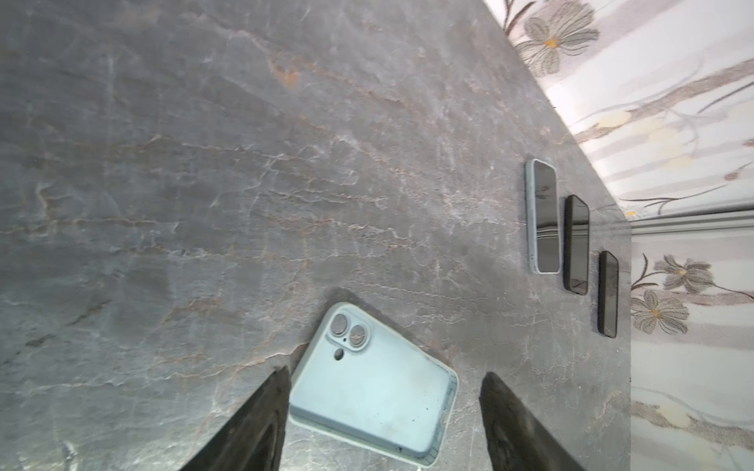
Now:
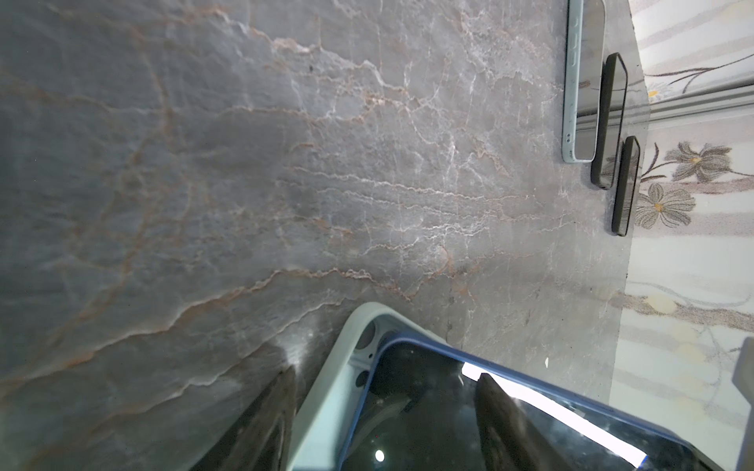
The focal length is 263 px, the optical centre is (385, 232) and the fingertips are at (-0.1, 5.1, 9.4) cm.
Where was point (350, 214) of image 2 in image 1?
[374, 305]
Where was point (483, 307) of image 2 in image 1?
[462, 378]
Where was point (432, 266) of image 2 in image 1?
[422, 341]
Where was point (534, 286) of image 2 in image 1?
[510, 370]
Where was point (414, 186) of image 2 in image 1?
[412, 290]
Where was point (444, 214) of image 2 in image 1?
[431, 308]
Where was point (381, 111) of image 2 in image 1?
[395, 251]
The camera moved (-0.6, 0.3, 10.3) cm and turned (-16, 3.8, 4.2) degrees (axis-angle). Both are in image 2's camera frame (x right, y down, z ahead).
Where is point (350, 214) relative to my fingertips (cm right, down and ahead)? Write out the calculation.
Same point in image 1: (374, 305)
Lens distortion: small, but non-square pixels can throw off triangulation
Depth ~ 11.3 cm
Right of the camera = (x - centre x) * depth / focal length = (350 - 385) * 11.3 / 263 = -1.5 cm
Down from the camera = (y - centre y) * depth / focal length = (214 - 232) * 11.3 / 263 = -0.8 cm
From the fingertips = (right, down, depth) - fingertips = (-1.5, -0.8, 11.3) - (-0.1, 5.1, 9.4) = (-1.4, -5.9, 1.9) cm
Would closing now pinch that exact spot? no
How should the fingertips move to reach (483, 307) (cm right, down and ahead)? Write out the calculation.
Same point in image 1: (462, 378)
Lens distortion: small
With the camera's turn undone = (462, 378) rotated by (16, -3.8, -4.2) degrees = (443, 287)
Disparity in x = 443 - 483 = -40 px
Pixels from centre = 443 - 385 = 58 px
Depth = (focal length * move right - pixels from centre * move ahead) / disparity = (263 * (-0.6) - 58 * 10.3) / (-40) = (-157.8 - 597.4) / (-40) = -755.2 / (-40) = 18.9 cm
Right of the camera ~ 7.0 cm
Down from the camera ~ 5.1 cm
From the fingertips = (right, down, depth) - fingertips = (7.0, 5.1, 18.9) - (-0.1, 5.1, 9.4) = (7.1, 0.0, 9.5) cm
Would closing now pinch that exact spot? no
